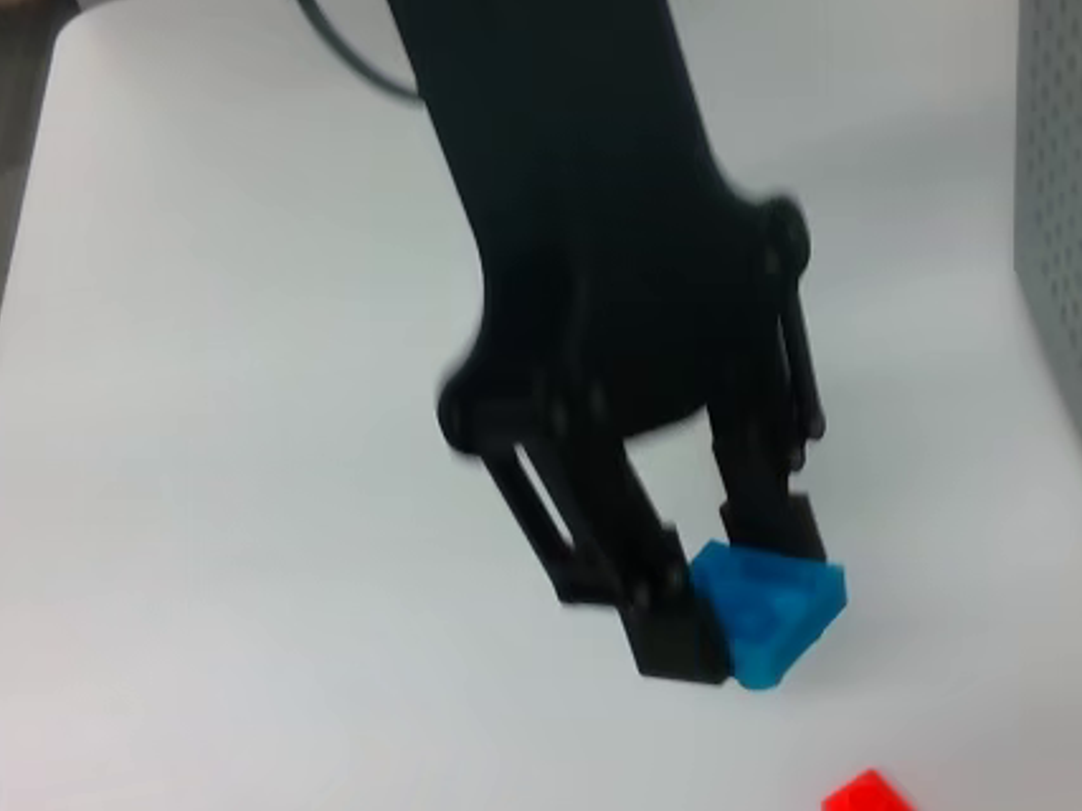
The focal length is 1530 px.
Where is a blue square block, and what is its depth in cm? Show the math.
Position in the image: (776, 604)
Endpoints: (748, 688), (774, 556)
Span in the image = sqrt((774 - 748)^2 + (688 - 556)^2) = 135 px
Physical span ≈ 3.1 cm
Distance = focal length * physical span / span in the image = 1530 * 3.1 / 135 = 35.1 cm
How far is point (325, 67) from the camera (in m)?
0.671
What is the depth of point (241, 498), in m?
0.485
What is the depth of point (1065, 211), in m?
0.410
